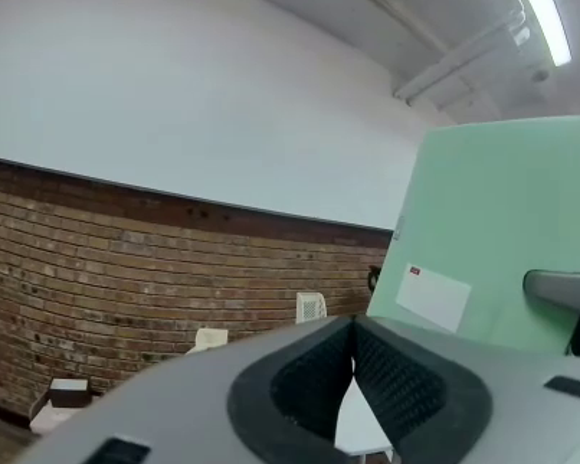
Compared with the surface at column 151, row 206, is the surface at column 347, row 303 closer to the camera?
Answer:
no
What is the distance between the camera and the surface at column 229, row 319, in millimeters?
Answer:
1173 millimeters
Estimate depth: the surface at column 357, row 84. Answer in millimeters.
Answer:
1472 millimeters
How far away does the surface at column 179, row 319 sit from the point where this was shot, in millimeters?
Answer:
1085 millimeters
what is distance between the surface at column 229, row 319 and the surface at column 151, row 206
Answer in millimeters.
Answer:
702 millimeters
